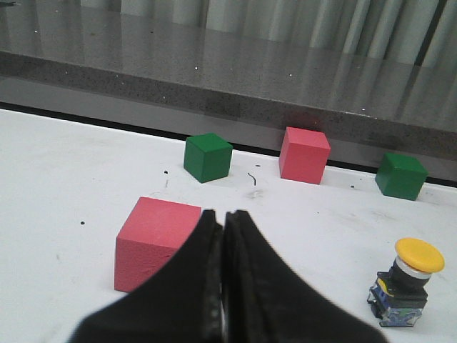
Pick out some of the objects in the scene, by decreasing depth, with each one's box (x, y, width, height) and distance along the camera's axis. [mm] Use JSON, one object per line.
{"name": "green cube", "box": [376, 153, 52, 48], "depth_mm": 509}
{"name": "red cube", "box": [279, 127, 52, 57], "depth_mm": 504}
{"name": "green cube", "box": [184, 133, 49, 50], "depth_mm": 463}
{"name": "red cube", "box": [114, 197, 87, 95], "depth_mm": 287}

